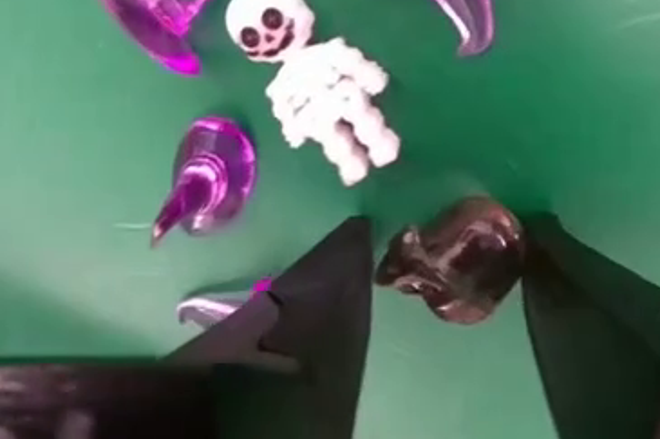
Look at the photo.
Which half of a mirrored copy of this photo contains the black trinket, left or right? left
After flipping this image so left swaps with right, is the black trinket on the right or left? left
